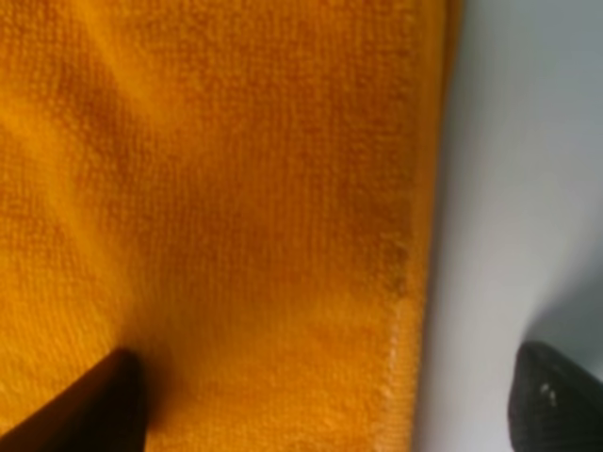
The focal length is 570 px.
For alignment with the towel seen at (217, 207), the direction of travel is left.
